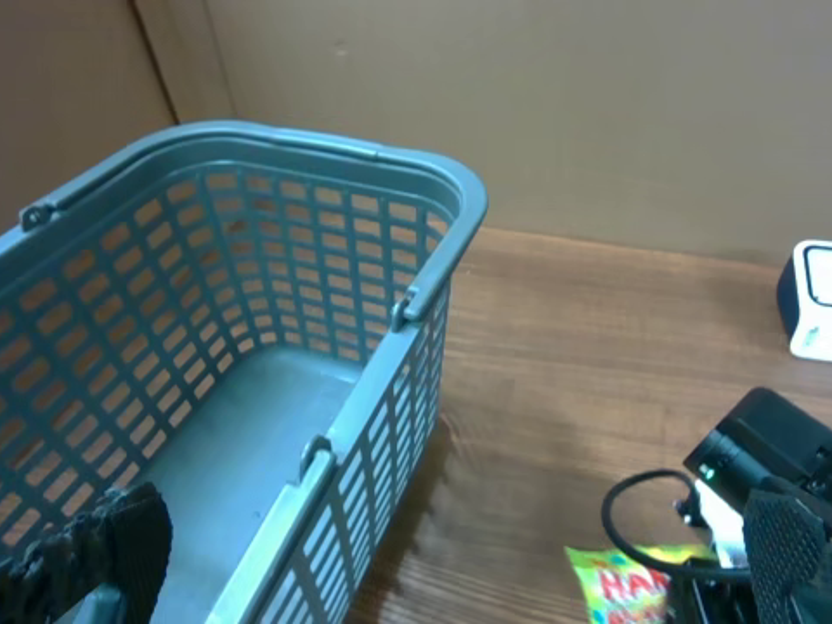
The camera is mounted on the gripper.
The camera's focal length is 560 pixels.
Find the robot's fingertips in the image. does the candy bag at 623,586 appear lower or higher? Lower.
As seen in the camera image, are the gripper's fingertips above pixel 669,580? Yes.
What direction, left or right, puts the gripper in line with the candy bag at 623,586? Right.
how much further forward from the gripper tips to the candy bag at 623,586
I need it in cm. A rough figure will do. 24 cm.
